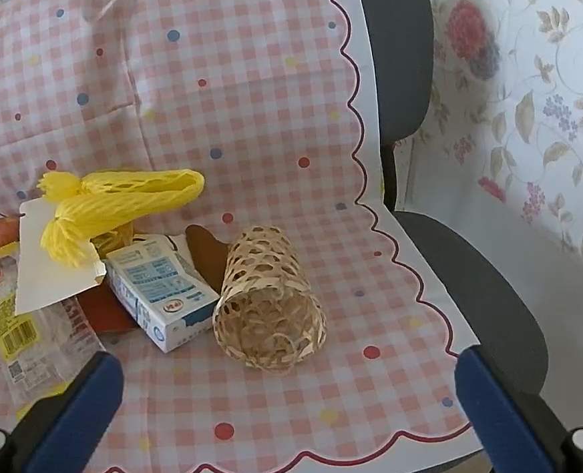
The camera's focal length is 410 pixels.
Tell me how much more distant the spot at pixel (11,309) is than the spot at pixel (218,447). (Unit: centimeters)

4.9

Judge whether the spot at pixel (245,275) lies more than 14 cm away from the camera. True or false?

true

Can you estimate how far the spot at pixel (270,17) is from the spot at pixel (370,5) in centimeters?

12.9

